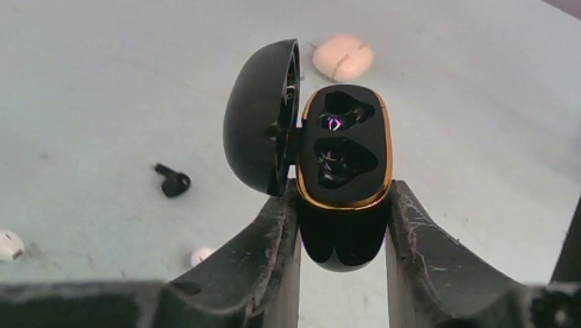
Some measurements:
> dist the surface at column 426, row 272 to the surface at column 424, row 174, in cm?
roughly 32.2 centimeters
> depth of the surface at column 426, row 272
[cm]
roughly 8.2 centimeters
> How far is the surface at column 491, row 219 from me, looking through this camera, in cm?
roughly 37.4 centimeters
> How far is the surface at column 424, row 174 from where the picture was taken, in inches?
roughly 15.5 inches
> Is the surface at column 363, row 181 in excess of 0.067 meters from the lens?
yes
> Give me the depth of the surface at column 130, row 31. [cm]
roughly 45.1 centimeters
